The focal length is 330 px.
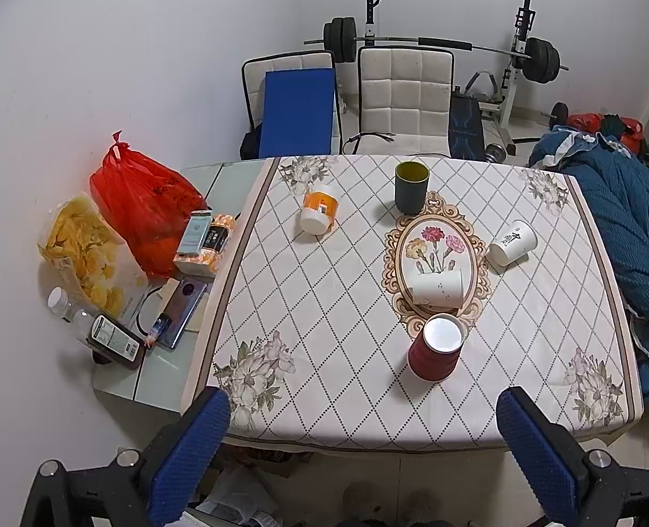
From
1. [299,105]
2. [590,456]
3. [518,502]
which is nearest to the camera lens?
[590,456]

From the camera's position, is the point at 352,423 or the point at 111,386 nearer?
the point at 352,423

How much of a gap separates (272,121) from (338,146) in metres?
0.320

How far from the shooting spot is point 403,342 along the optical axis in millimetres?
545

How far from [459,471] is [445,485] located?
0.248ft

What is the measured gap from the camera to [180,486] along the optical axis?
73 millimetres

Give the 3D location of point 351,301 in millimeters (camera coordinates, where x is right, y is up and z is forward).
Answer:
(50, -70, 608)

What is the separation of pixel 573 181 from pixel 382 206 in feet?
1.954

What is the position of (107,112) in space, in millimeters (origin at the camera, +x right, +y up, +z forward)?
(-533, 374, 603)

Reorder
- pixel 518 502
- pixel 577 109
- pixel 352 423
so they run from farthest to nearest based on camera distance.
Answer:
1. pixel 577 109
2. pixel 518 502
3. pixel 352 423

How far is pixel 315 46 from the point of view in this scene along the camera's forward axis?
1918 mm

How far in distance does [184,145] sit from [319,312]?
0.757m

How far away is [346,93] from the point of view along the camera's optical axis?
2183 millimetres

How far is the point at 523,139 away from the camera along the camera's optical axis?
6.558ft

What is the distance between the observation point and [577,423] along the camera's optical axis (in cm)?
39.4

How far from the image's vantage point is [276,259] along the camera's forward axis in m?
0.688

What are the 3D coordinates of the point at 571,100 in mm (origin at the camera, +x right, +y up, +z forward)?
(1958, 1426, 1881)

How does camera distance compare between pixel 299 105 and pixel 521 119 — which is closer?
pixel 299 105

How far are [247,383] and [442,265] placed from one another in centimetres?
43.5

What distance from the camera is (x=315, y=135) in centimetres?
125.6

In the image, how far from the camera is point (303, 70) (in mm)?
1207

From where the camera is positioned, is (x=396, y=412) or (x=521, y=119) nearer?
(x=396, y=412)

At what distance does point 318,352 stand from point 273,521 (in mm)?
805
